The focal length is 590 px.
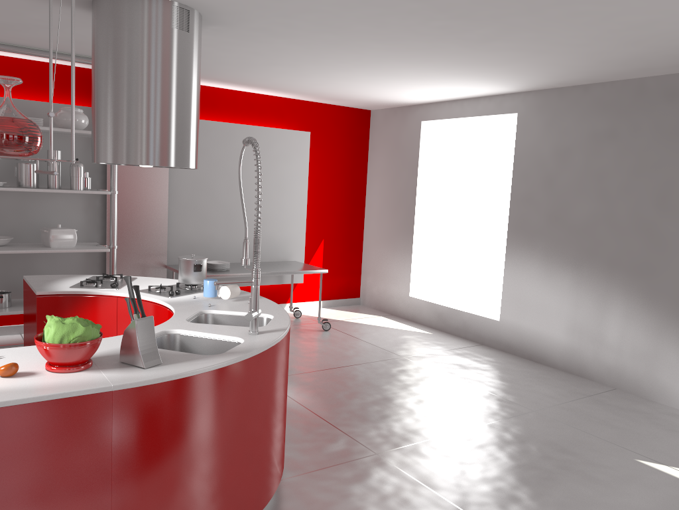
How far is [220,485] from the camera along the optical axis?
238 cm

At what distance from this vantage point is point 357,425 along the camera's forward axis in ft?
13.0

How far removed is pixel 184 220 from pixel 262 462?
13.1 ft

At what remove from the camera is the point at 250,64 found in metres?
5.12

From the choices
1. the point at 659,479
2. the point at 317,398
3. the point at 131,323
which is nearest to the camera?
the point at 131,323

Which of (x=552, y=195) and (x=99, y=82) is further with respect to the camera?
(x=552, y=195)

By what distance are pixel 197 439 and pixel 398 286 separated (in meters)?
5.28

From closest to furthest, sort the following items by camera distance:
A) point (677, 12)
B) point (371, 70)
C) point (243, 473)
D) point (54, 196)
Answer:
point (243, 473) < point (677, 12) < point (371, 70) < point (54, 196)

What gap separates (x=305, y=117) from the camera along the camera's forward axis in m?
7.21

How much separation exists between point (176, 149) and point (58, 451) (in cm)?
205

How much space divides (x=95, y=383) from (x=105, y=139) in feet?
6.22

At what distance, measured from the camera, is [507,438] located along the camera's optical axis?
3.88m

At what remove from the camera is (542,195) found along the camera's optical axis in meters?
5.60

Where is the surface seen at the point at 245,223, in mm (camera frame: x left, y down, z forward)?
(450, -151, 2817)

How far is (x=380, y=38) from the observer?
4007 mm

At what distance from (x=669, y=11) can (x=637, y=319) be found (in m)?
2.63

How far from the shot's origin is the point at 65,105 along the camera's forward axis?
214 inches

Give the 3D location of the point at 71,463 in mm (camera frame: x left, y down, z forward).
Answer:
(892, 695, 1959)

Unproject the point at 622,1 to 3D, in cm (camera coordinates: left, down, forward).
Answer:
(-144, -129, 299)

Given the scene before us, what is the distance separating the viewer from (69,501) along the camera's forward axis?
1.97 meters

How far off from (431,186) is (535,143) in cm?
172

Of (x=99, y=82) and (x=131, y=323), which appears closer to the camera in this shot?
(x=131, y=323)

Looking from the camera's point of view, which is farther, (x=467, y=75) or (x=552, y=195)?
(x=552, y=195)
